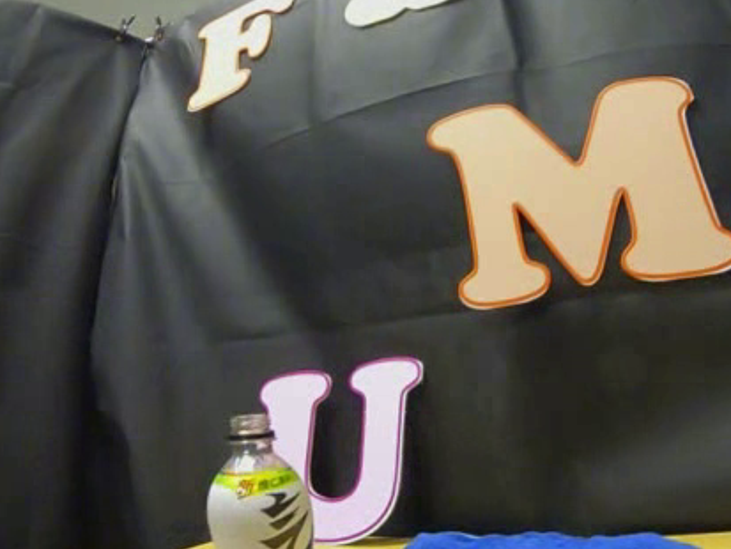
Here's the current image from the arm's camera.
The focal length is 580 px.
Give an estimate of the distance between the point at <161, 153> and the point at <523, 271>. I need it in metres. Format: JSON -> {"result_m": 0.945}
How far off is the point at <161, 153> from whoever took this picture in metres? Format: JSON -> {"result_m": 1.296}
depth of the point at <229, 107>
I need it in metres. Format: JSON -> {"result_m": 1.235}
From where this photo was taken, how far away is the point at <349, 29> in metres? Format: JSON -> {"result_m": 1.108}
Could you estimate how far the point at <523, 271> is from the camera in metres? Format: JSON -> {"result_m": 0.763}
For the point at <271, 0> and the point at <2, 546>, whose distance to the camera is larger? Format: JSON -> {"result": "point at <271, 0>"}
